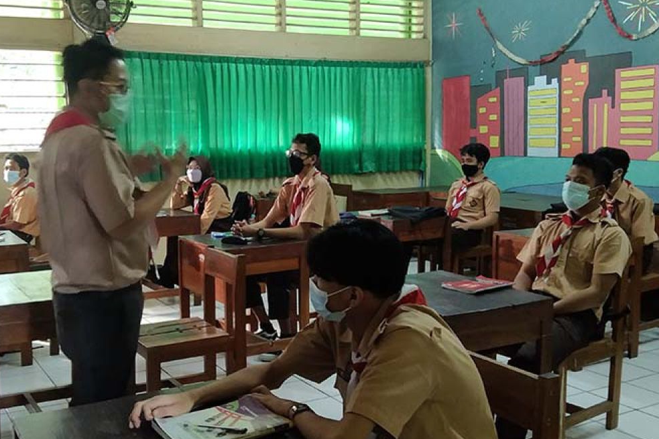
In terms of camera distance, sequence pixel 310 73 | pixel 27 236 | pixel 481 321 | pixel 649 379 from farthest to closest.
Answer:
pixel 310 73
pixel 27 236
pixel 649 379
pixel 481 321

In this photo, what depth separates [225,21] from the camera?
6891 millimetres

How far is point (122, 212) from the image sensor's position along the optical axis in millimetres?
2100

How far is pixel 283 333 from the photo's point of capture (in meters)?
4.37

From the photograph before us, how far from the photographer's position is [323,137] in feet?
24.1

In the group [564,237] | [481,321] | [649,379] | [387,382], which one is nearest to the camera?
[387,382]

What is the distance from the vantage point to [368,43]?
25.0 ft

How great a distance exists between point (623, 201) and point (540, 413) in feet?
10.7

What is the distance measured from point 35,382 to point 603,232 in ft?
9.60

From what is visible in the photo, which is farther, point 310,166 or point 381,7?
point 381,7

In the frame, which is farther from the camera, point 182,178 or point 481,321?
point 182,178

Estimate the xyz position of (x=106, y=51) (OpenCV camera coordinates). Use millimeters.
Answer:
(-648, -489, 2138)

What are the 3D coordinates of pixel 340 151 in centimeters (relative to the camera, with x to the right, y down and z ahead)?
(12, -69, 746)

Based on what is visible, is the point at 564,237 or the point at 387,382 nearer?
the point at 387,382

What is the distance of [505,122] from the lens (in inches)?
276

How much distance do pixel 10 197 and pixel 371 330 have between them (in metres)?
4.74

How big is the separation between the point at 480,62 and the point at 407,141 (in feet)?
3.77

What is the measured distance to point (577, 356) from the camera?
305 centimetres

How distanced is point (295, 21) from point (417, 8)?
1511 mm

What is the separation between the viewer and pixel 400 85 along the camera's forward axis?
7.80m

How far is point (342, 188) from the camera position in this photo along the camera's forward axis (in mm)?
6966

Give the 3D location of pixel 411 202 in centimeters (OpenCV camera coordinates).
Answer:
(80, -17, 709)

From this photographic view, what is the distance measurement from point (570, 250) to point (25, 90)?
4828 mm
